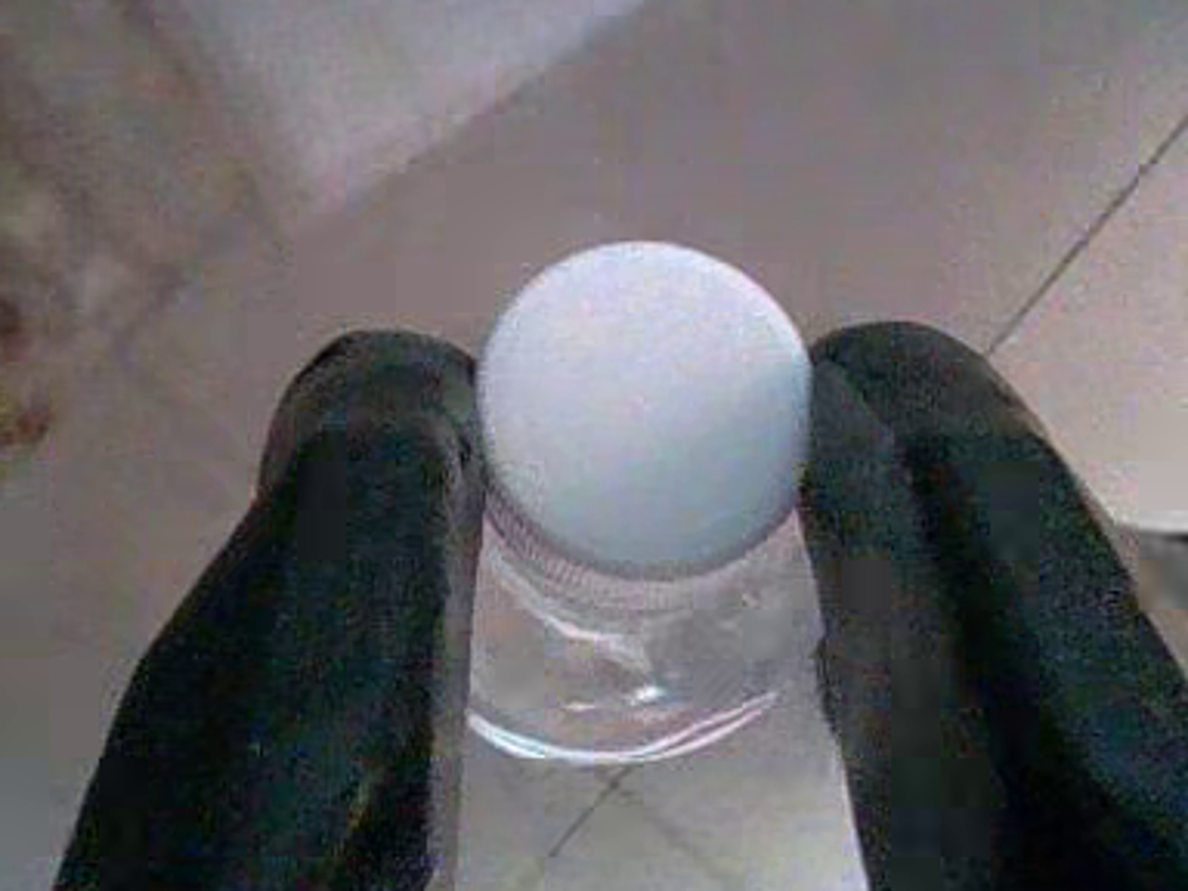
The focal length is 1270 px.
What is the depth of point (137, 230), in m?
0.672
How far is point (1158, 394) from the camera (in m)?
0.608
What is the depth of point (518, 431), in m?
0.093
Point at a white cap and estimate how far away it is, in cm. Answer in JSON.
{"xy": [645, 388], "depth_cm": 9.4}
